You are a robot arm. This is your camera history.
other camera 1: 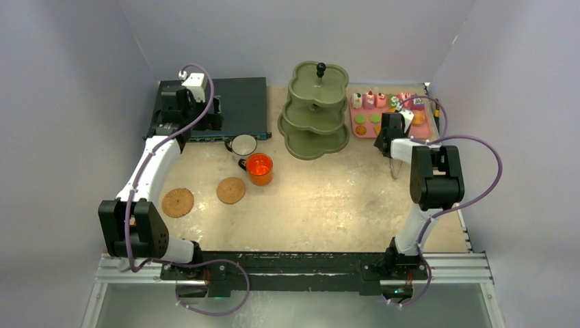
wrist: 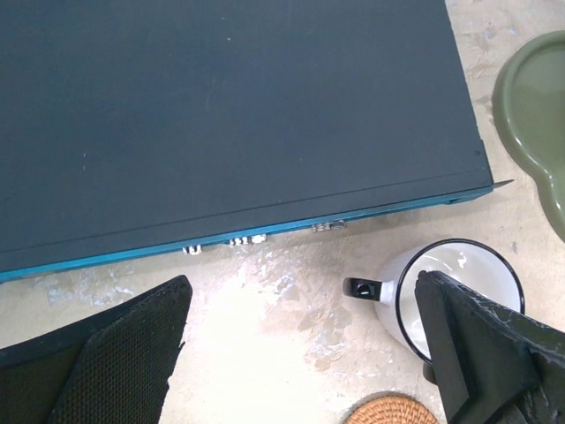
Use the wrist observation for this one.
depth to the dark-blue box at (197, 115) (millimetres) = 310
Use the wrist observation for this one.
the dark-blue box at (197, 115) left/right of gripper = left
